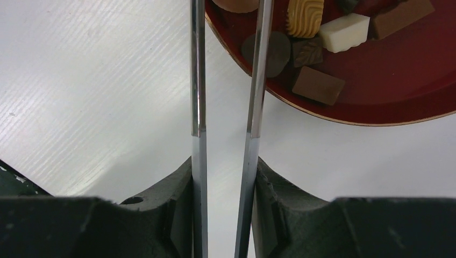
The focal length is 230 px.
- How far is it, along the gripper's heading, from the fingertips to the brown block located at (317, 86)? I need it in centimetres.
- 5.5 cm.
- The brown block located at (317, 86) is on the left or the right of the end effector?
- Right.
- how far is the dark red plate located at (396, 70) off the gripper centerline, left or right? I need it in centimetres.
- 13.8 cm right.
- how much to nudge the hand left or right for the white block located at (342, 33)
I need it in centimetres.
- 7.8 cm right.
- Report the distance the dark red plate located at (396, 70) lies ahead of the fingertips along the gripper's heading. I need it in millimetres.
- 73 mm.
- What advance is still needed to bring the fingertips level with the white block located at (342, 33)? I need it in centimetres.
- 6.5 cm.
